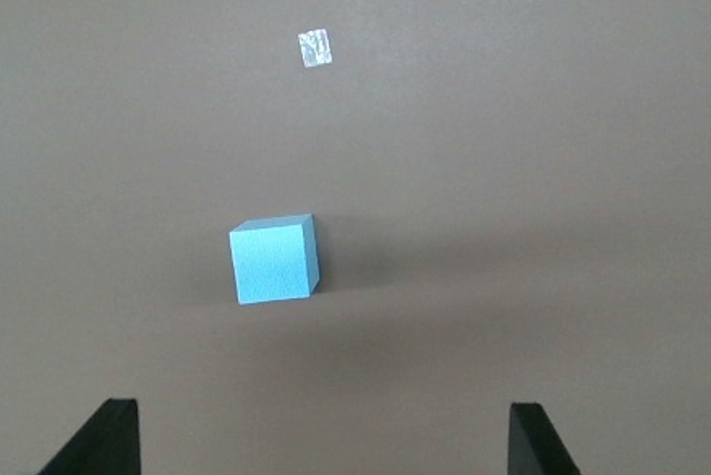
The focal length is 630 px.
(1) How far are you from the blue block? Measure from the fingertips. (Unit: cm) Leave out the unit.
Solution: 33.6
